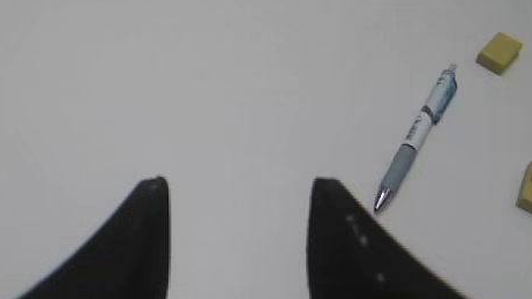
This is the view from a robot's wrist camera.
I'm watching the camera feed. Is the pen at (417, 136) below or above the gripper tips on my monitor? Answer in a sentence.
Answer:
In the 2D image, the pen at (417, 136) is above the gripper tips.
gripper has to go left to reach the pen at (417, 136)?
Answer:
no
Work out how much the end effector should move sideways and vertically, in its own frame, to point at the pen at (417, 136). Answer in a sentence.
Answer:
The sideways and vertical offset from the gripper's axis to the pen at (417, 136) is 13.3 cm to the right and 12.0 cm down.
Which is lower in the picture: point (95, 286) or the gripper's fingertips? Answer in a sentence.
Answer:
Point (95, 286) is lower in the picture.
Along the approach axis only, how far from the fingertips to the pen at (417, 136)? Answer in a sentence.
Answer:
The approach depth from the fingertips to the pen at (417, 136) is about 26.2 cm.
